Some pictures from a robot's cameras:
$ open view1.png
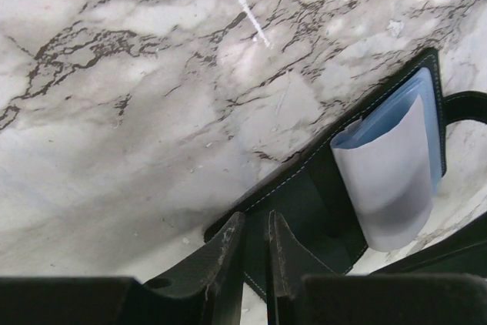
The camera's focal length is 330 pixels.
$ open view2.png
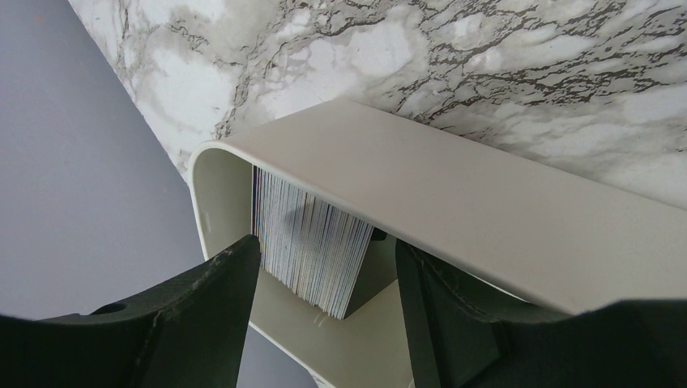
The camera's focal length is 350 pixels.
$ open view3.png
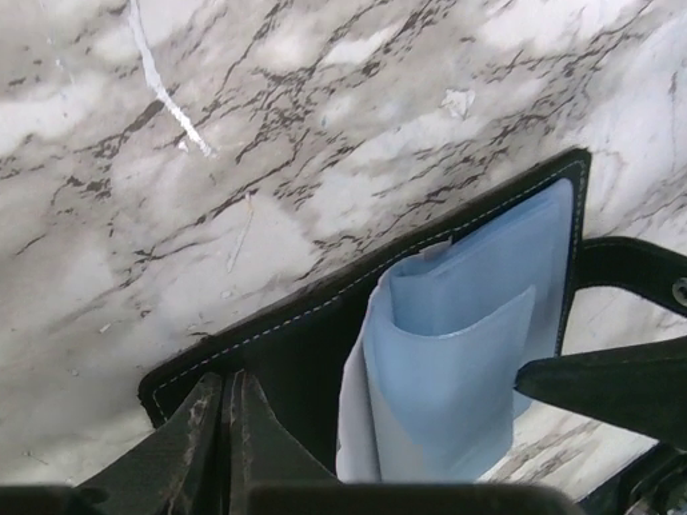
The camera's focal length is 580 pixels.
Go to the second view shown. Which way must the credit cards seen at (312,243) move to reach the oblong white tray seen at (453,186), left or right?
Right

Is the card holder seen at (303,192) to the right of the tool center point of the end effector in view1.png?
Yep

